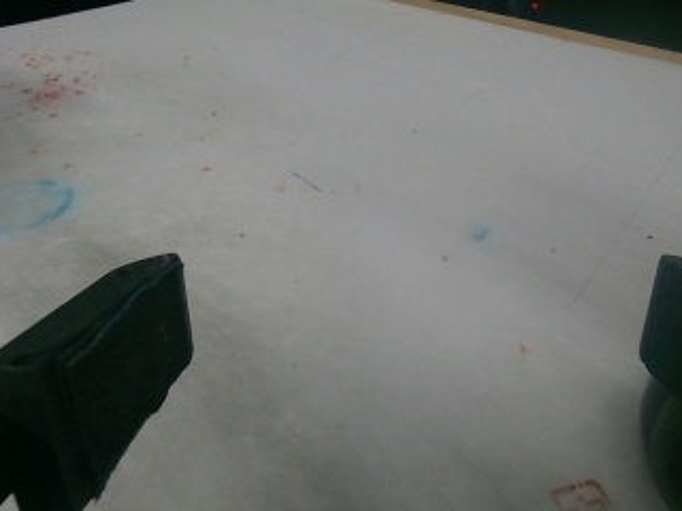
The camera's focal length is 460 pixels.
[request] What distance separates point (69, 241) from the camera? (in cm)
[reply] Looks like 20.1 centimetres.
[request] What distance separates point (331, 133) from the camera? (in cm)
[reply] Looks like 26.4 centimetres.
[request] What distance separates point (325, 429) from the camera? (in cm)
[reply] Looks like 13.3 centimetres.
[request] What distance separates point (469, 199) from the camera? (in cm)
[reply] Looks like 21.2 centimetres.
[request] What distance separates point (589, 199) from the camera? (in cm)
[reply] Looks like 20.8 centimetres.
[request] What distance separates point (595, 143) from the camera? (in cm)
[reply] Looks like 24.6 centimetres.
